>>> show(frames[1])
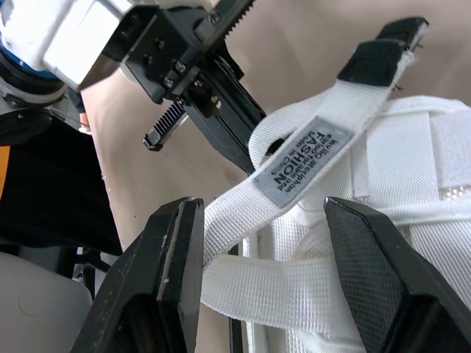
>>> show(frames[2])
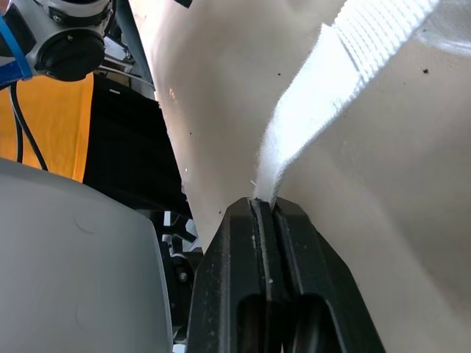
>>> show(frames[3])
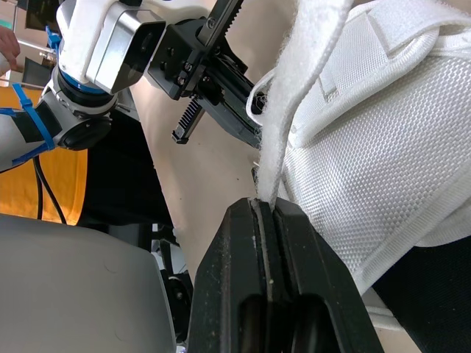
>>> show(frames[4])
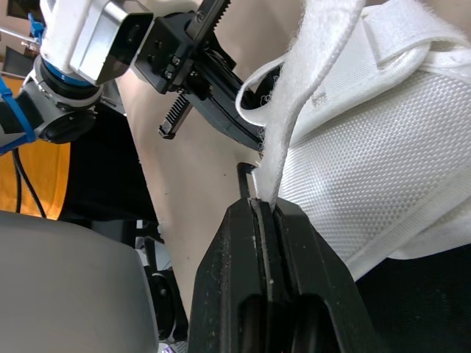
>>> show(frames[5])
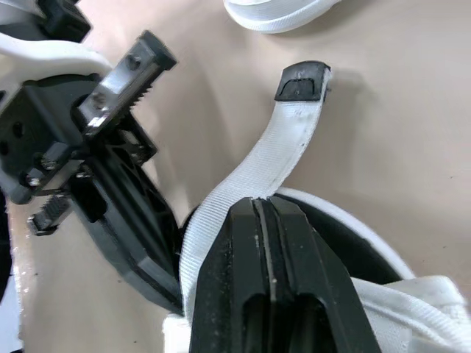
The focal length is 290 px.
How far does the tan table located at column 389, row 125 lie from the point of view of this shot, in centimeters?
Approximately 11.6 cm.
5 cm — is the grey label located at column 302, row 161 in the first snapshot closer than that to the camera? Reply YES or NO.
NO
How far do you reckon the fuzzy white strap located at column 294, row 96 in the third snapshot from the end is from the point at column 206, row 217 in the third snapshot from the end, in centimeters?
About 19.6 cm.
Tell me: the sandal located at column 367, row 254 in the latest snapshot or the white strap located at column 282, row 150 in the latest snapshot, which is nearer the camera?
Looks like the sandal.
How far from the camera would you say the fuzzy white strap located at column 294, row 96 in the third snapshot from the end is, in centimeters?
I'd estimate 7.9 cm.
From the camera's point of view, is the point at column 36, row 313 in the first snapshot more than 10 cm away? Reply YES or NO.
YES
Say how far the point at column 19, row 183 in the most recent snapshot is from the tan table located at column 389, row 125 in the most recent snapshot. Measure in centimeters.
Just about 14.4 cm.
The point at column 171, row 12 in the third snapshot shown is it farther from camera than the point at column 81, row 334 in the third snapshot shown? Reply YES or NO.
NO
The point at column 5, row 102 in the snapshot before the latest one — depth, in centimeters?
Roughly 28.8 cm.
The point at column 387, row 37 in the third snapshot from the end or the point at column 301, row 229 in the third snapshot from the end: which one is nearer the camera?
The point at column 301, row 229 in the third snapshot from the end is closest.
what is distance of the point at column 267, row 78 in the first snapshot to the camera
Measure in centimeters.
That's 19.8 cm.
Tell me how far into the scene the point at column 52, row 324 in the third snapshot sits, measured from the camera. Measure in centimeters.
22.1 cm or so.
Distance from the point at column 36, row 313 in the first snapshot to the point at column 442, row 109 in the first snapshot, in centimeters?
Around 28.2 cm, point to point.
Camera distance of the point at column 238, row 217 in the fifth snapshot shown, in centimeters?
Its depth is about 7.5 cm.
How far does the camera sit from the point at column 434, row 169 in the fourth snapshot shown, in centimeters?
It's about 9.4 cm away.
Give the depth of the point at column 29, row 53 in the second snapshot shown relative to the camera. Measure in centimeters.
It's roughly 23.7 cm from the lens.
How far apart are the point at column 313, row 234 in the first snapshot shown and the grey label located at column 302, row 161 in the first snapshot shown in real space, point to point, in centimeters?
approx 3.0 cm
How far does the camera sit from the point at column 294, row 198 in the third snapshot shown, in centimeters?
Looks like 13.8 cm.
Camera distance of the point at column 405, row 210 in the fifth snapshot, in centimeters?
Roughly 10.7 cm.
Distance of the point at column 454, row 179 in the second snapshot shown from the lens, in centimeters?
It's 8.0 cm away.
